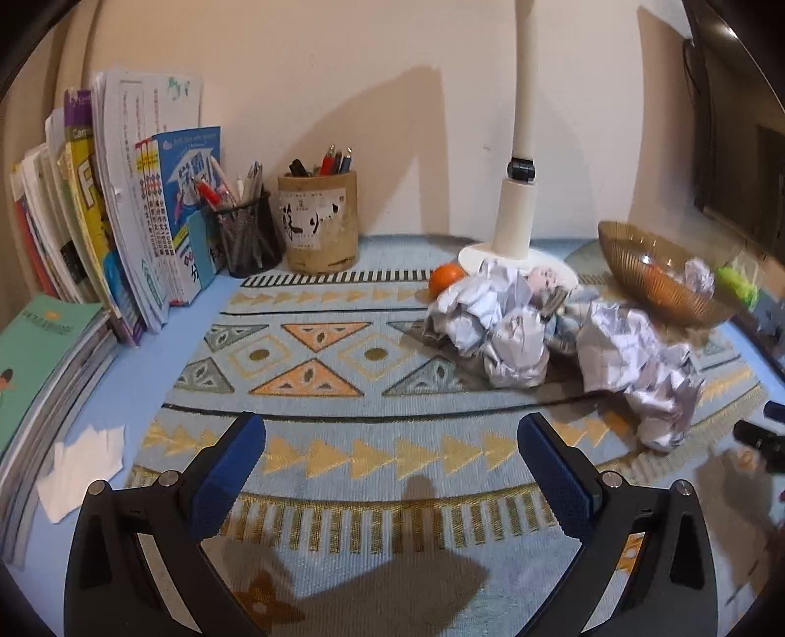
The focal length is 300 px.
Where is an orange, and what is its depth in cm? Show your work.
Location: (445, 275)
Edge pixels: (428, 288), (459, 266)
Apparent size = sqrt((459 - 428)^2 + (288 - 266)^2) = 38 px
Physical size ≈ 3.7 cm
Distance = focal length * physical size / apparent size = 300 * 3.7 / 38 = 29.2 cm
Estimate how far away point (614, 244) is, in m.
0.284
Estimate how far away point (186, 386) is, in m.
0.203
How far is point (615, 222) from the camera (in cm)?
37.6
